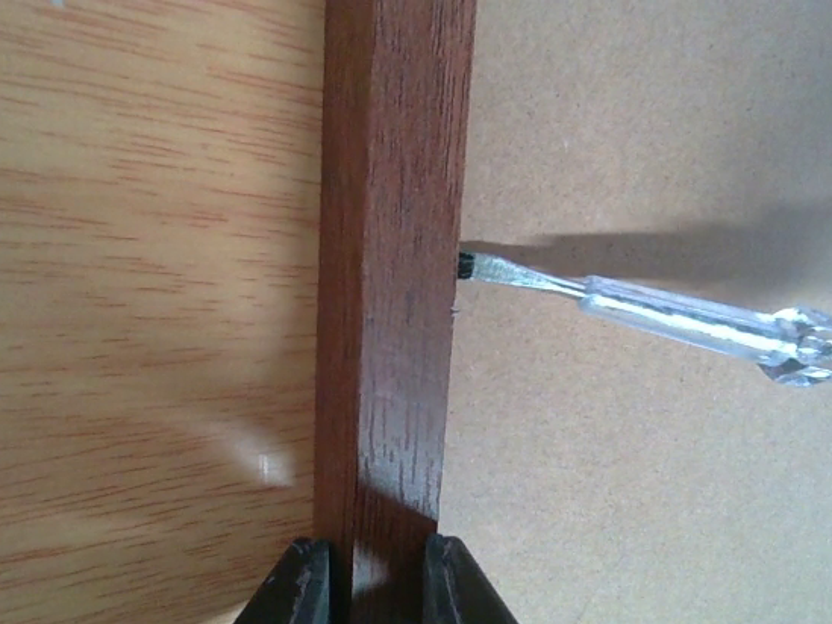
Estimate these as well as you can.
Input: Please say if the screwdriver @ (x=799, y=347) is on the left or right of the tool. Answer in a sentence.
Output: Aligning the TCP with the screwdriver @ (x=799, y=347) requires a shift to the right.
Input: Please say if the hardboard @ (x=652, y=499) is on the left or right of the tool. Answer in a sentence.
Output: Aligning the TCP with the hardboard @ (x=652, y=499) requires a shift to the right.
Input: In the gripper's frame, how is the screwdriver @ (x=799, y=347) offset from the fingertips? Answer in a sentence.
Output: Move the gripper 69 mm right, 31 mm up and 18 mm forward.
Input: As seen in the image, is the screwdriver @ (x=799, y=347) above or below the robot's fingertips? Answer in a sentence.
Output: The screwdriver @ (x=799, y=347) appears above the robot's fingertips in the image.
